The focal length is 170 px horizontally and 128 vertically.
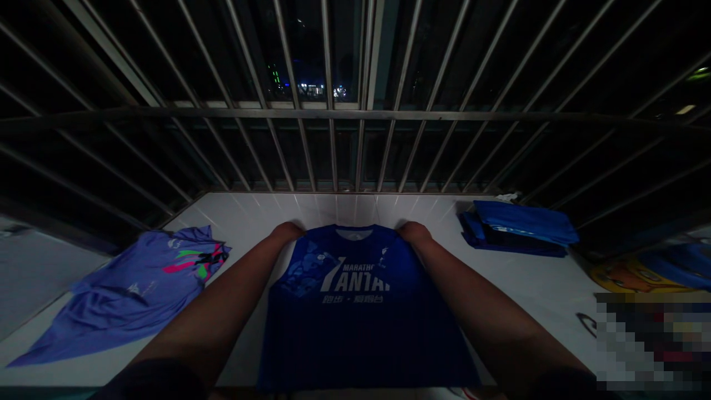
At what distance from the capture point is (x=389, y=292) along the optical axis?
441mm

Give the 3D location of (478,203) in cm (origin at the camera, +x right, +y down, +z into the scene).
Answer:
(45.8, 4.1, 61.4)

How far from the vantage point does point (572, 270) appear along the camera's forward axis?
0.606 meters

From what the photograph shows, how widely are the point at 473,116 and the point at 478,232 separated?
488mm

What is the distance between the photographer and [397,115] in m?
0.531

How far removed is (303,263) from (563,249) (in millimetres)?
812

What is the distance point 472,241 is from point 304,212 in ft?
2.530

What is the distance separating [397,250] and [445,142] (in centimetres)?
52.3

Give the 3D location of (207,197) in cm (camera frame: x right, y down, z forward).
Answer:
(-66.7, 2.0, 80.4)

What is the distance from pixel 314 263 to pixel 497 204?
66.1 centimetres

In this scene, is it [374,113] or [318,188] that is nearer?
[374,113]

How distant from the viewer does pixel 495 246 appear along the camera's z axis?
55.8cm

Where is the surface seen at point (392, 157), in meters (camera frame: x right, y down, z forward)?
(0.211, -0.245, 0.868)

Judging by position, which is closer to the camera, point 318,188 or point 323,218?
point 318,188

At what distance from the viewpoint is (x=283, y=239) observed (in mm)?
463

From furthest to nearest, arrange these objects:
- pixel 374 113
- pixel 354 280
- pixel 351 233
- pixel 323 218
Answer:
1. pixel 323 218
2. pixel 351 233
3. pixel 374 113
4. pixel 354 280

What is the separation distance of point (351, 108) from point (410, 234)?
550 millimetres

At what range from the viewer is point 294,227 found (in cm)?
54.6

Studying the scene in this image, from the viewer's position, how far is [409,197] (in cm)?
86.8

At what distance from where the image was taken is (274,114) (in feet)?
1.739

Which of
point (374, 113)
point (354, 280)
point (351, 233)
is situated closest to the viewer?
point (354, 280)

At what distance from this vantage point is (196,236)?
1.901ft

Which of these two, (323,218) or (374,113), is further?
(323,218)
